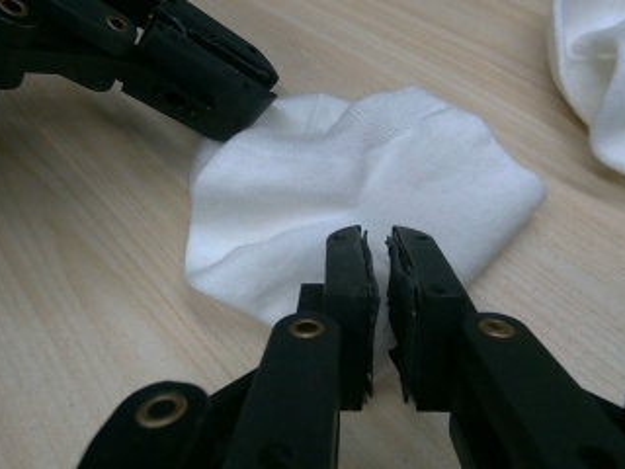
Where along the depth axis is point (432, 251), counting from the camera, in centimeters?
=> 8.3 centimeters
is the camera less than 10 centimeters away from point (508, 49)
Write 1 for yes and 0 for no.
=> 0
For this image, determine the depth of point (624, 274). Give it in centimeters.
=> 11.6 centimeters
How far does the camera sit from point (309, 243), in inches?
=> 4.0 inches
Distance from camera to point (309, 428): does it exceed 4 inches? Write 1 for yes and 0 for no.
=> 0
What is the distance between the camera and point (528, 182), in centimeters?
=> 10.4 centimeters
